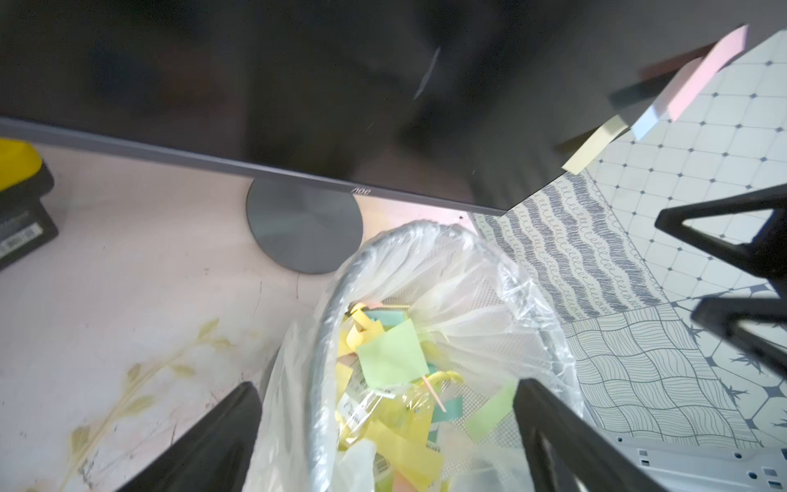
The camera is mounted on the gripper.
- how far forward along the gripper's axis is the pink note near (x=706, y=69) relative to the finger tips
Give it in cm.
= 26.5
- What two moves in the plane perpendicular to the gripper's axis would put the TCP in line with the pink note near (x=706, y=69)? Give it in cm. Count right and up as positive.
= (32.8, 10.7)
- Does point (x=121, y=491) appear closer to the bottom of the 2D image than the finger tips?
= yes
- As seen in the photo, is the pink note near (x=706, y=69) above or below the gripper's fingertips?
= above
